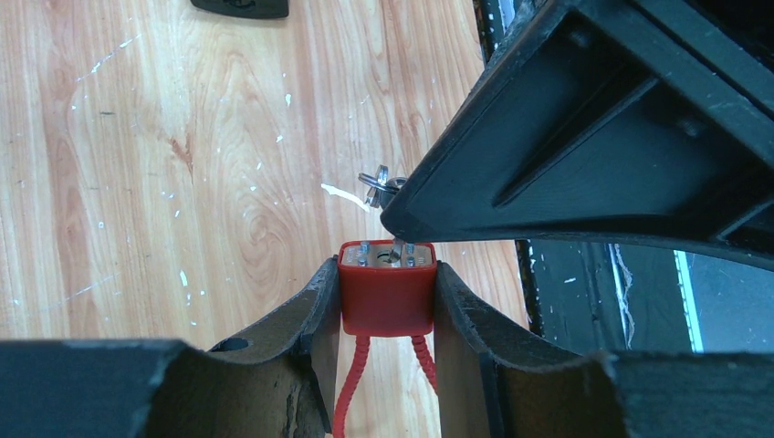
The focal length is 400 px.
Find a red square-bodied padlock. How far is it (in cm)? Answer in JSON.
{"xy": [385, 285], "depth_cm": 13.0}
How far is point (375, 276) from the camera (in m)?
0.129
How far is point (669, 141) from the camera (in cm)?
8.7
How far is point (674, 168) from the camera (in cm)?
9.0
